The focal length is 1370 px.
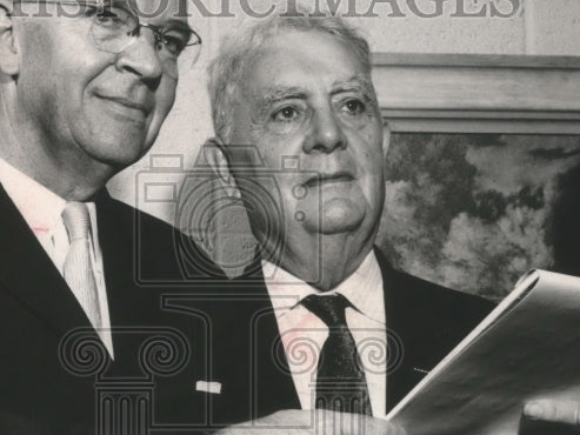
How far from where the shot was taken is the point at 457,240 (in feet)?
10.4

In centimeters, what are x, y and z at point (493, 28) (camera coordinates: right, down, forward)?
(48, -45, 326)

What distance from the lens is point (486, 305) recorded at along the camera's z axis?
10.4ft

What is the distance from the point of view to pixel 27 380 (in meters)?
2.94

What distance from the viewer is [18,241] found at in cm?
298

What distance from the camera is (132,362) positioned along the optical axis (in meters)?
3.01

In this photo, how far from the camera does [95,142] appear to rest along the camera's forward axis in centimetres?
305

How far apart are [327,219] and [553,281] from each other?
1.83 ft

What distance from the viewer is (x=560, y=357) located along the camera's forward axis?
2946mm

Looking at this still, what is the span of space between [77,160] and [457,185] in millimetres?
877

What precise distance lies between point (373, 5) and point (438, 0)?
0.53ft

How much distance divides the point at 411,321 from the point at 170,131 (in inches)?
27.5

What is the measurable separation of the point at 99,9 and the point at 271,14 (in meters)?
0.40

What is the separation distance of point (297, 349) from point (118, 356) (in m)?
0.40

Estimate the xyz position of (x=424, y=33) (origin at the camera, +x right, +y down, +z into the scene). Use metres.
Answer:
(0.31, -0.43, 3.22)

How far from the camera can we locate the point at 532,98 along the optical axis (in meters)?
3.26

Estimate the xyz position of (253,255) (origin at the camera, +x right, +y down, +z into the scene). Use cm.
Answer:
(-8, 9, 311)

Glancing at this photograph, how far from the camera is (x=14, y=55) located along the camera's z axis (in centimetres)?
306
